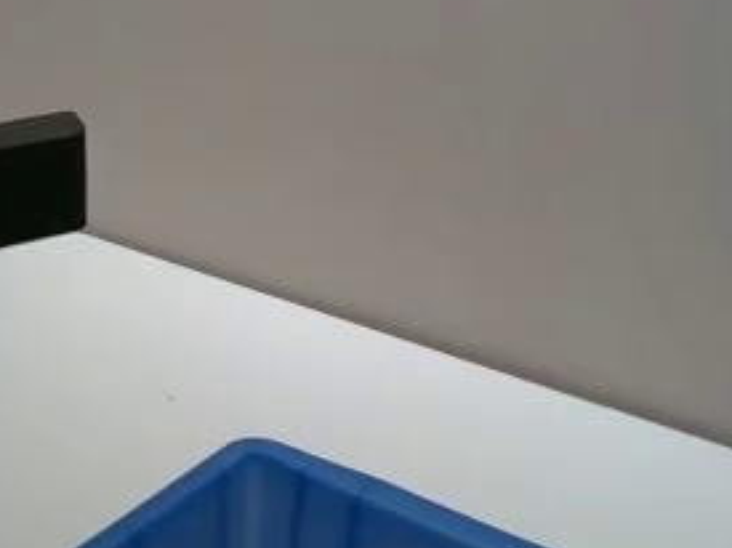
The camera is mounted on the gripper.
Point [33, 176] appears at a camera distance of 16cm.
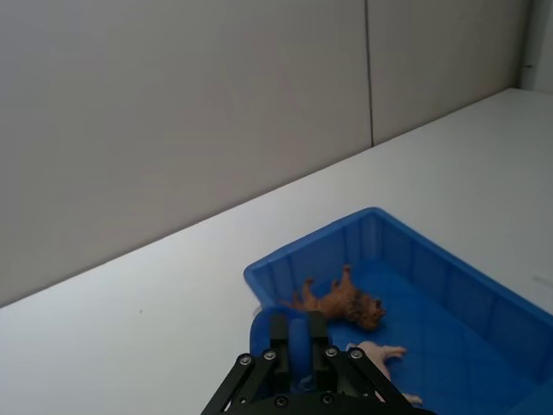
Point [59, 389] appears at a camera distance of 35cm.
